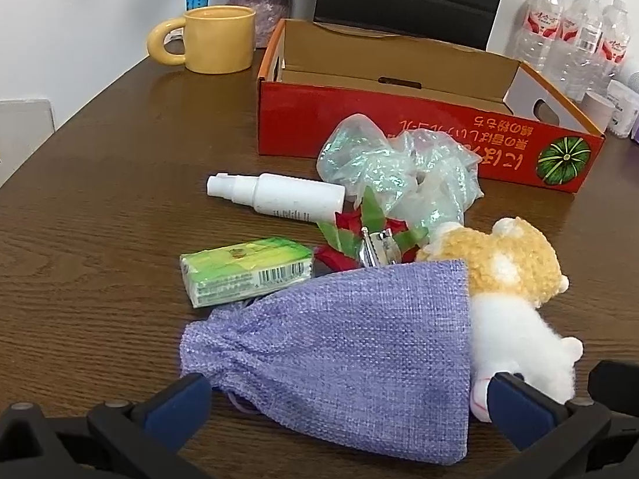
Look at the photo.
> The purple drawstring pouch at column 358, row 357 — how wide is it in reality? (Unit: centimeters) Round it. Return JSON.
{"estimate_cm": 8}
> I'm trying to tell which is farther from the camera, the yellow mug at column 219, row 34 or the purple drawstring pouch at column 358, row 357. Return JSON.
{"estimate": "yellow mug"}
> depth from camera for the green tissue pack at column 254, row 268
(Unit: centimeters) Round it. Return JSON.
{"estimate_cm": 22}
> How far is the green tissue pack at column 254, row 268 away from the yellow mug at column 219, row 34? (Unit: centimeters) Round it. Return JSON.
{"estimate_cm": 40}
